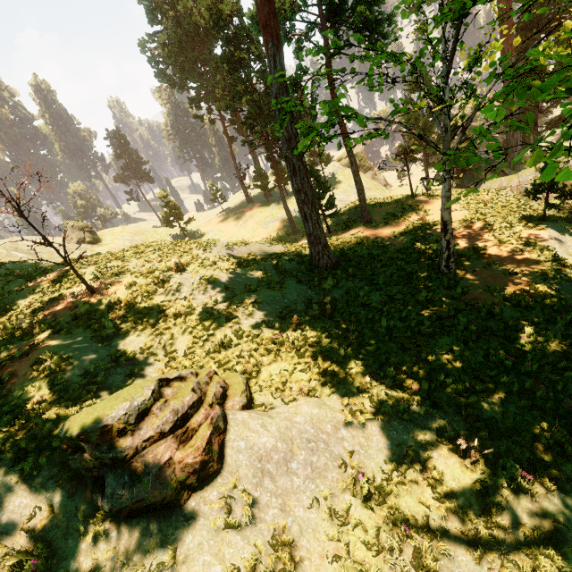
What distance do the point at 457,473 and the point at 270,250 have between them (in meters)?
14.4

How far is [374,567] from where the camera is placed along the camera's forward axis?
4.86 metres

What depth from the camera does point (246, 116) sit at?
2991 centimetres

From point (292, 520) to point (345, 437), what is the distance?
1.91 m

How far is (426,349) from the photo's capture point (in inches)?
340

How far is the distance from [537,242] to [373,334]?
388 inches

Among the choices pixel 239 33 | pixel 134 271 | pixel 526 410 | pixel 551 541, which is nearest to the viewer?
pixel 551 541

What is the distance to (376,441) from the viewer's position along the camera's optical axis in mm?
6504

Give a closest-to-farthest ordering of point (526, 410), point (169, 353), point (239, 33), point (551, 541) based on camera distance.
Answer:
point (551, 541), point (526, 410), point (169, 353), point (239, 33)

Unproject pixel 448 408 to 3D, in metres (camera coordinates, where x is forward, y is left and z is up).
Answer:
(6.91, -3.92, -2.97)

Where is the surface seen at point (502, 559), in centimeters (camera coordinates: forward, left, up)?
(530, -401, -506)

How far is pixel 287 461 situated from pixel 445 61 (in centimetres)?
1196

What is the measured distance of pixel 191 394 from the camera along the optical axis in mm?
5953

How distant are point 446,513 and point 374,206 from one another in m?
23.2

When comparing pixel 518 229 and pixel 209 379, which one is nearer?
pixel 209 379

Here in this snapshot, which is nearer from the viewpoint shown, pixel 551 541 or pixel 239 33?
pixel 551 541

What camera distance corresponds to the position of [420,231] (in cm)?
1716

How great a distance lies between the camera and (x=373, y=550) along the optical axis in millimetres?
5164

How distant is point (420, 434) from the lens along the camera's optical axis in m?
6.55

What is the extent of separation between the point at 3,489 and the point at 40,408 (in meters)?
1.87

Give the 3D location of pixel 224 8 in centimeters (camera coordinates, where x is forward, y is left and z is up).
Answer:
(2550, 546, 2474)

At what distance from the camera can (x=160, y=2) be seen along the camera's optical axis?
37.8m

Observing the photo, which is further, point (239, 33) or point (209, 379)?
point (239, 33)
